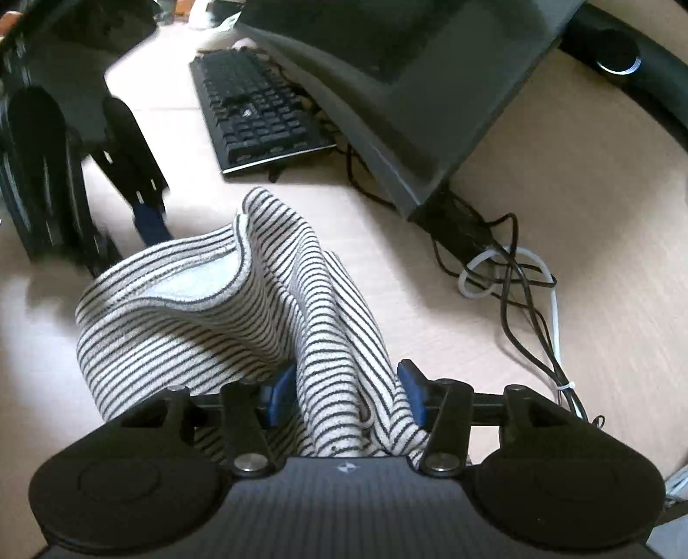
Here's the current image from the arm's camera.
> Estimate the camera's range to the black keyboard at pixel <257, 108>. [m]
Its depth is about 0.334 m.
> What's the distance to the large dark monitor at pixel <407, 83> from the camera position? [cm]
I'd say 21.2 cm.
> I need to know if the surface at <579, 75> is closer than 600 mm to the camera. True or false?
True.
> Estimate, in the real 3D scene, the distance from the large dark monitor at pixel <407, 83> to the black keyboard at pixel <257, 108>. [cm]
It comes to 20.0 cm.
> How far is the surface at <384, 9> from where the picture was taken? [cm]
21.6 cm or so.
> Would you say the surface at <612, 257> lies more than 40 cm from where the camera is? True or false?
False.
